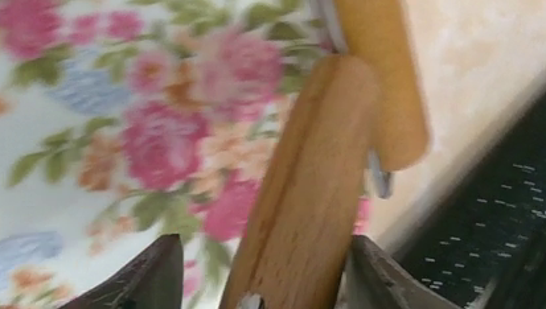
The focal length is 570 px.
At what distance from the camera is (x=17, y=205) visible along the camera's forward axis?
154mm

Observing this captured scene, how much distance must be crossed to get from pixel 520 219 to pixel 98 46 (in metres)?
0.21

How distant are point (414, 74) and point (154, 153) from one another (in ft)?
0.30

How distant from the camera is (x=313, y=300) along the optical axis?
124 millimetres

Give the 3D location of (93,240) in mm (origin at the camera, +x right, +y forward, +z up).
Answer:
(-54, 172, -26)

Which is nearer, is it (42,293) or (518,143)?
(42,293)

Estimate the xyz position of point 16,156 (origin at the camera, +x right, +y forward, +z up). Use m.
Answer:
(-0.067, 0.149, -0.001)

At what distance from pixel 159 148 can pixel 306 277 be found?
0.07 metres

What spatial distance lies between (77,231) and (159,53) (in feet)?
0.19

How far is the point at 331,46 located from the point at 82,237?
0.10 meters

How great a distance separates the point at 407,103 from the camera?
0.646ft

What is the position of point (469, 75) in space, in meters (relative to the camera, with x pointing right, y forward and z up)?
(0.092, 0.266, 0.037)

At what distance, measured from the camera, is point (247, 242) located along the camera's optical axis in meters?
0.13

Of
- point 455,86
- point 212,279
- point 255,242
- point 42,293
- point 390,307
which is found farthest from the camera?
point 455,86

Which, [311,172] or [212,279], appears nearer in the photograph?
[311,172]

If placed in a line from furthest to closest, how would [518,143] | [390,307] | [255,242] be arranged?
[518,143], [255,242], [390,307]

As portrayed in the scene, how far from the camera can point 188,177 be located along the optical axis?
0.18 meters

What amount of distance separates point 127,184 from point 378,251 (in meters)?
0.08

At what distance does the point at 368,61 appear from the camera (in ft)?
0.61

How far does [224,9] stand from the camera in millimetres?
171

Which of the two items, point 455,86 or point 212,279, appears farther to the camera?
point 455,86

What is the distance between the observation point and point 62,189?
0.16 meters

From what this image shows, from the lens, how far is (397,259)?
0.27 metres
